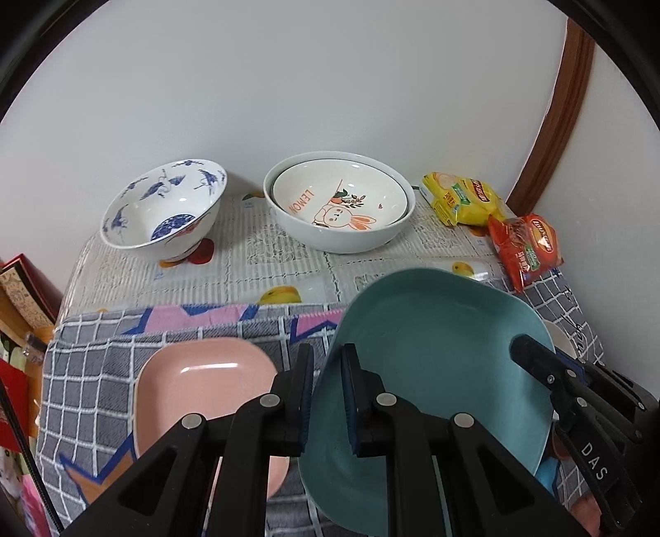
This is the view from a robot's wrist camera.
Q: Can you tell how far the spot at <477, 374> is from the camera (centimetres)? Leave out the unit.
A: 13.2
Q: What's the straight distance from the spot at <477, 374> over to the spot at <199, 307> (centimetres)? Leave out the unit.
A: 25.9
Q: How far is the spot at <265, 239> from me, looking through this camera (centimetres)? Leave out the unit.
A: 32.5
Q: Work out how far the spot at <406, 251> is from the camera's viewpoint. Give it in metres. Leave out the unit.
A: 0.335
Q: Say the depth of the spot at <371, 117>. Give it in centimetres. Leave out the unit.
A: 33.3
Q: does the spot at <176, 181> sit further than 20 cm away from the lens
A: Yes
